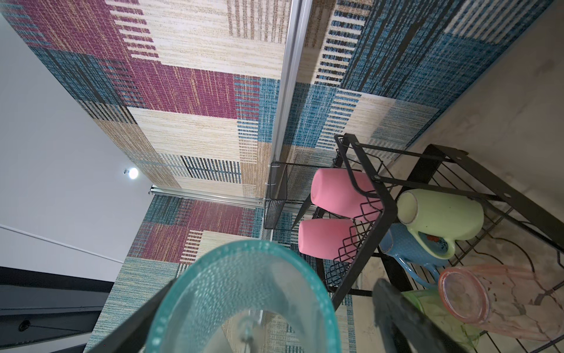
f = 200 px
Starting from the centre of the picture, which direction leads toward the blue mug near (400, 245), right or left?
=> right
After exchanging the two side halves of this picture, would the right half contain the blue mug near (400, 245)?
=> no
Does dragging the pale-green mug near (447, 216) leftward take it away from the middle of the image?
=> no
